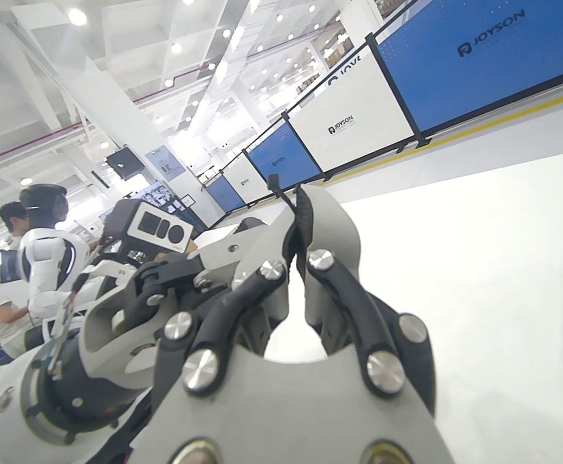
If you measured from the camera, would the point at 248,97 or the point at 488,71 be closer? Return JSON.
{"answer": "point at 488,71"}
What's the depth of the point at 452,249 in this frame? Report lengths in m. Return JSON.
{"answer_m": 0.31}
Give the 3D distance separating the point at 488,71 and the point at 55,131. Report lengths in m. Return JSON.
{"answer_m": 5.72}
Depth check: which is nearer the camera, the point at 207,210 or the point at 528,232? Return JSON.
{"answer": "point at 528,232"}
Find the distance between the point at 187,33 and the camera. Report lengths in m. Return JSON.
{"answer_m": 3.75}
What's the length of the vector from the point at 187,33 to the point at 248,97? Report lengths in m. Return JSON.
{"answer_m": 1.80}
